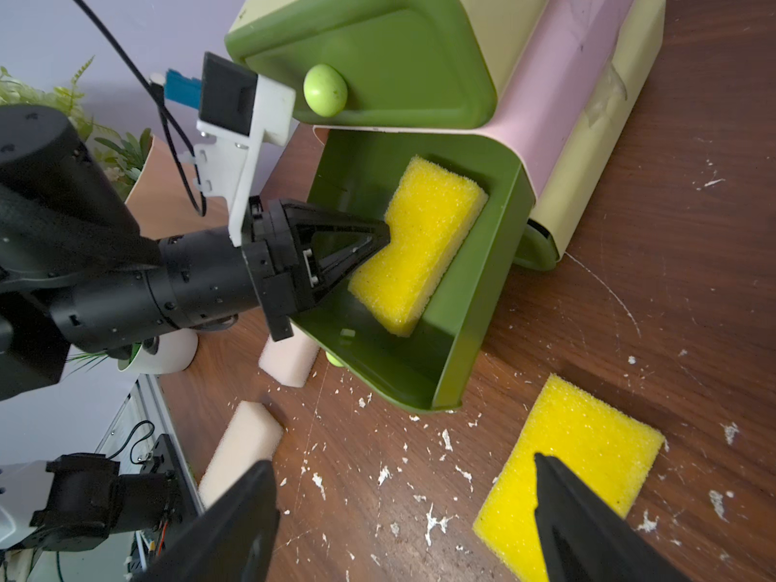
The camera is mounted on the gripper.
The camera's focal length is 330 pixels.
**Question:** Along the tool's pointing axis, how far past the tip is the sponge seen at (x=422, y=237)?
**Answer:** Estimated 17.8 cm.

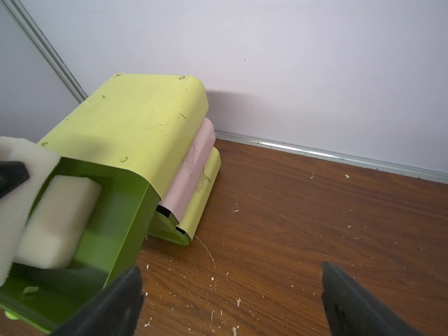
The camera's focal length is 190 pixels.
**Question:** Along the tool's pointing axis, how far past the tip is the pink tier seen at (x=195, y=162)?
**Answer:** Estimated 25.2 cm.

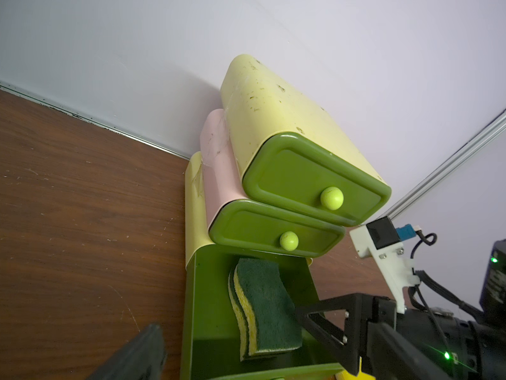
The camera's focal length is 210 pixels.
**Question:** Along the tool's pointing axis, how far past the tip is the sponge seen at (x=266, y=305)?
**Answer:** Estimated 12.5 cm.

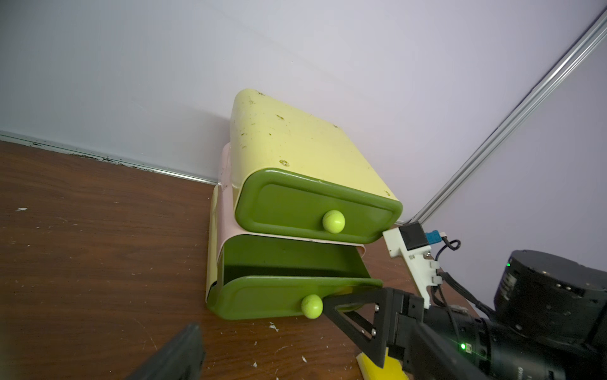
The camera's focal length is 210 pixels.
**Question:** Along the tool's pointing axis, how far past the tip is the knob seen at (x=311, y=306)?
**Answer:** Estimated 10.4 cm.

